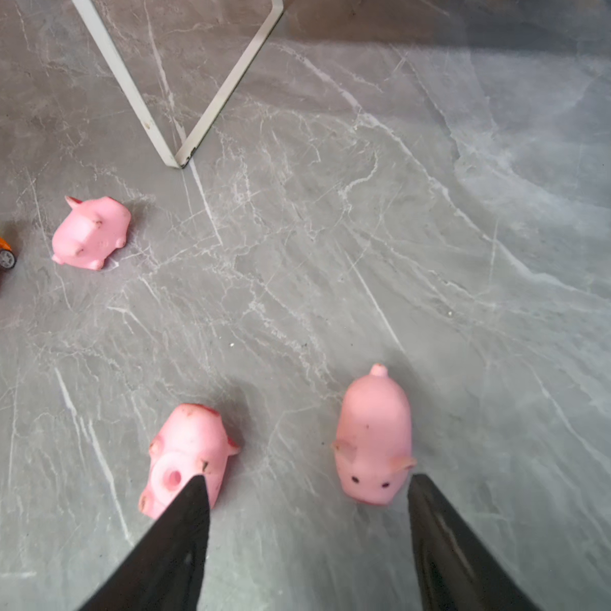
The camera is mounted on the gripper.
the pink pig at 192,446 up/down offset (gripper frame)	down: 2.6 centimetres
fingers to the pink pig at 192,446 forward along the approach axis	3.6 centimetres
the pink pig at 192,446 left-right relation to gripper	left
